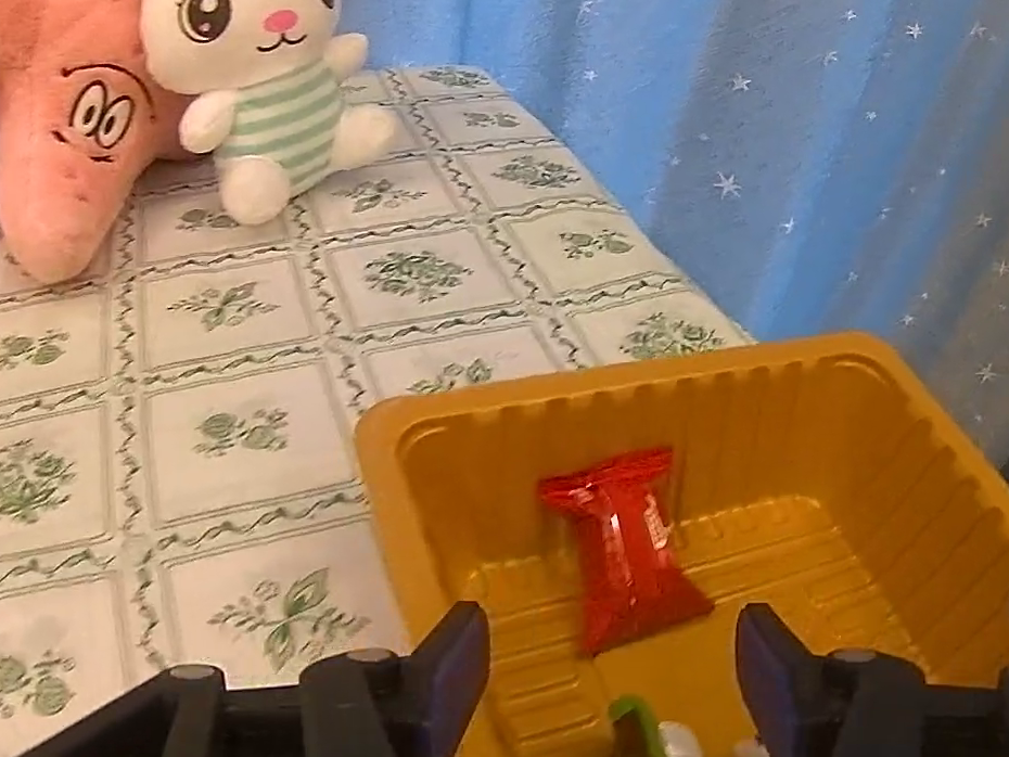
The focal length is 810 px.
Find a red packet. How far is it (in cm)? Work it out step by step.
Location: (639, 591)
Opposite edges: (602, 463), (650, 632)
Apparent span = √((650 − 602)² + (632 − 463)²) = 176 px
Actual span ≈ 6.2 cm
Distance from the camera = focal length × actual span / apparent span = 810 × 6.2 / 176 = 28.5 cm
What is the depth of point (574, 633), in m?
0.281
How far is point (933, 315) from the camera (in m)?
1.051
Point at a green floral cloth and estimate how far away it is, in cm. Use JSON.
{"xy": [37, 498], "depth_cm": 26.2}
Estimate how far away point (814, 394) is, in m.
0.322
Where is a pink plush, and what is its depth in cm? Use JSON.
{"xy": [79, 106], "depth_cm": 34.5}
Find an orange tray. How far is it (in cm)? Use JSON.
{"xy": [827, 494], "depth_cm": 34.3}
